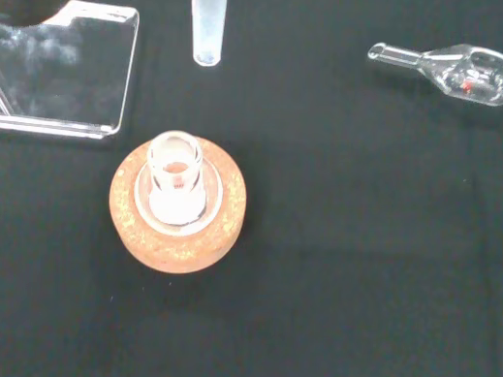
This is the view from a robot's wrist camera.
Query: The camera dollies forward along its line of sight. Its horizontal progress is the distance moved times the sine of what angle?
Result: 22 degrees.
